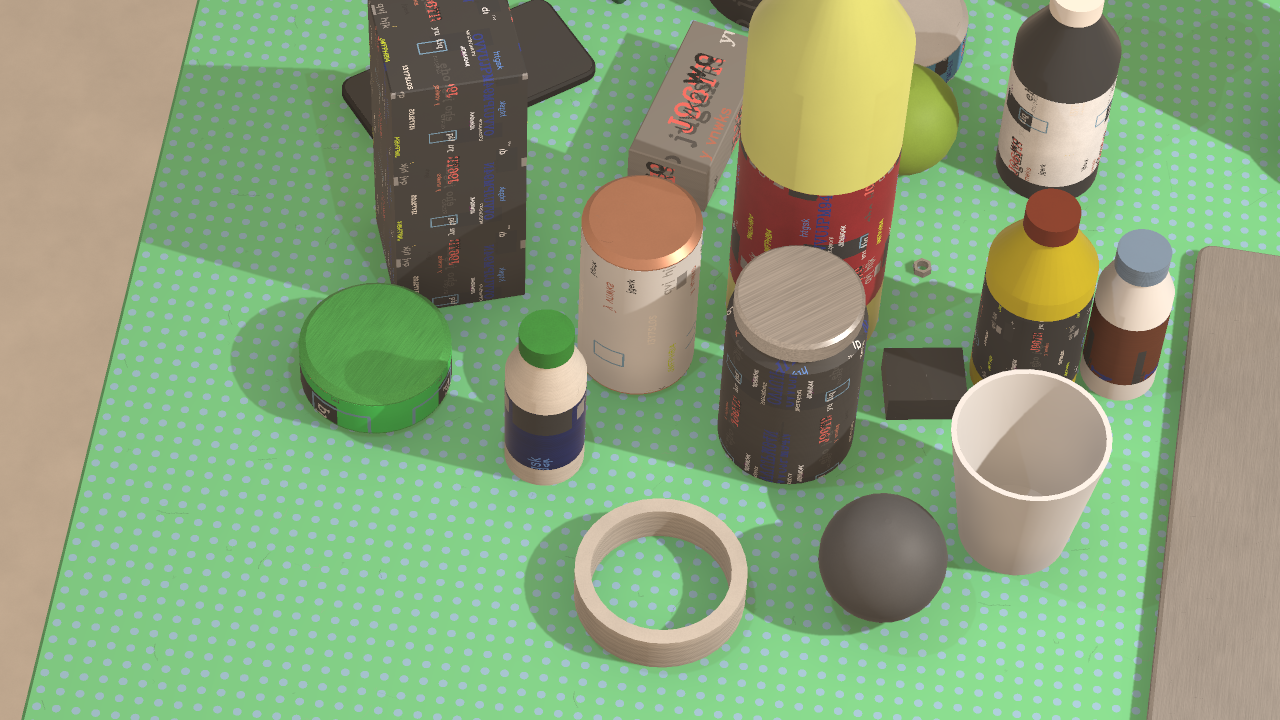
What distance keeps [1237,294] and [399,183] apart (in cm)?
48.9

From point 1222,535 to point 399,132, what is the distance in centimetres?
50.0

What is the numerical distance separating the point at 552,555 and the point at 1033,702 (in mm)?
272

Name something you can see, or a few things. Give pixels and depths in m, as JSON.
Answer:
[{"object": "ball", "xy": [883, 557], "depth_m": 1.972}]

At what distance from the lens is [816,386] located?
199.6 cm

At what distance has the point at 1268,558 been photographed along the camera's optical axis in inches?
80.36

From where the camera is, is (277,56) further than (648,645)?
Yes

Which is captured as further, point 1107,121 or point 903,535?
point 1107,121

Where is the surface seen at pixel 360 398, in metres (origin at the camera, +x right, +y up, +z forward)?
(-0.154, -0.021, 2.059)

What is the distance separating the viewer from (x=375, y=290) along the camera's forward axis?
6.893 feet

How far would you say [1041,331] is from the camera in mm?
2045

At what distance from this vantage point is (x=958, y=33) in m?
2.230

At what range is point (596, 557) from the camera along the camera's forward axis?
6.654 feet

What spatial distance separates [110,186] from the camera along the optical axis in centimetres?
327.8

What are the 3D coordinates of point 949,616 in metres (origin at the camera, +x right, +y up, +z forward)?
(0.167, -0.139, 2.027)

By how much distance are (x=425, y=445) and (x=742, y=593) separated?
0.677 ft

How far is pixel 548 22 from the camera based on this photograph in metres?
2.259

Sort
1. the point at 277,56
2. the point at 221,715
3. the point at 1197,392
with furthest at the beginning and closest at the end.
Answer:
1. the point at 277,56
2. the point at 1197,392
3. the point at 221,715
